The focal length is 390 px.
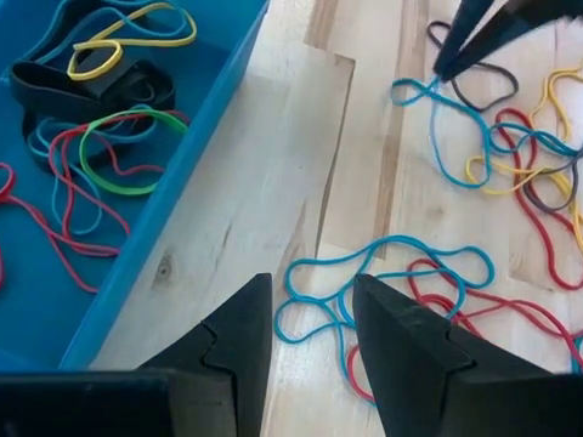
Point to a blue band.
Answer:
(374, 262)

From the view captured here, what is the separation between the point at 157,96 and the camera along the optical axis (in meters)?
0.24

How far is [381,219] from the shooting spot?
0.856 feet

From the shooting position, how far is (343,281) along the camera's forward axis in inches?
9.42

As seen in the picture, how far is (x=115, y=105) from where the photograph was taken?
0.735 feet

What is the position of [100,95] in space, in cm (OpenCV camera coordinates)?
(-10.8, -6.9, 21.7)

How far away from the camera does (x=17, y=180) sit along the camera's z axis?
217mm

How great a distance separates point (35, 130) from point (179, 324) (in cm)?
13.7

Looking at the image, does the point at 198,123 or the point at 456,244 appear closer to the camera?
the point at 198,123

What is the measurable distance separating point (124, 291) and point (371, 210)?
6.22 inches

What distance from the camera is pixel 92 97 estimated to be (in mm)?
217

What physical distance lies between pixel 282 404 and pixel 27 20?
0.29 meters

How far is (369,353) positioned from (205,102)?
142mm

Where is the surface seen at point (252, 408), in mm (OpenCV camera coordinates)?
(-7, 35, 71)

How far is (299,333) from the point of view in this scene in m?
0.22

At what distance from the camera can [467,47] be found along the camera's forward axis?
0.23 m

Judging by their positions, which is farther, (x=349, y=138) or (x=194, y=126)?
(x=349, y=138)

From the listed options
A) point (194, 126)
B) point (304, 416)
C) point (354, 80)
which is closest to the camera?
point (194, 126)
